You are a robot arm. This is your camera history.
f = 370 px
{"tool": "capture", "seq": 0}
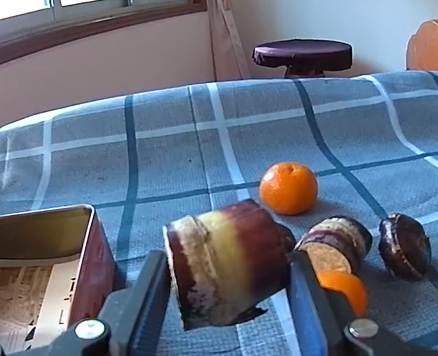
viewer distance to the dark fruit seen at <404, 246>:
20.0 cm
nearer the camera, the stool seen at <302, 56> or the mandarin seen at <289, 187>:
The mandarin
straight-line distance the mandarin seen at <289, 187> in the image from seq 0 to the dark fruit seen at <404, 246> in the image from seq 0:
10.8 cm
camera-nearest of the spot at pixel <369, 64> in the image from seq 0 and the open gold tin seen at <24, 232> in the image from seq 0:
The open gold tin seen at <24, 232> in the image from seq 0
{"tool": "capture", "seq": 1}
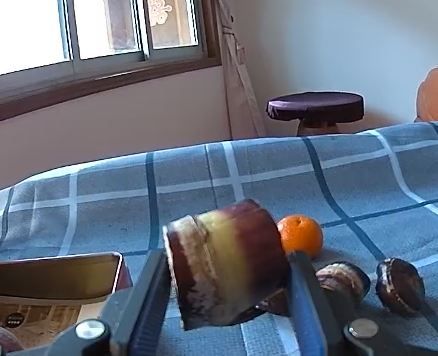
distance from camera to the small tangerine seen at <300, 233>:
31.0 cm
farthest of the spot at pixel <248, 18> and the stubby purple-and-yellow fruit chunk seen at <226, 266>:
The spot at pixel <248, 18>
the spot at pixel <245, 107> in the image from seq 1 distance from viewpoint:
249.9 cm
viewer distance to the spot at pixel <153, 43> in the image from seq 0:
181.4 cm
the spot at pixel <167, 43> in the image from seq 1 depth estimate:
210.2 cm
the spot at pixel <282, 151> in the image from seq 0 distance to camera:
39.4 cm
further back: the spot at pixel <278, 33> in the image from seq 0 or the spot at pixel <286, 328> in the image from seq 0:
The spot at pixel <278, 33> in the image from seq 0
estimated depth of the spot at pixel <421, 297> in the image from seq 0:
19.4 cm
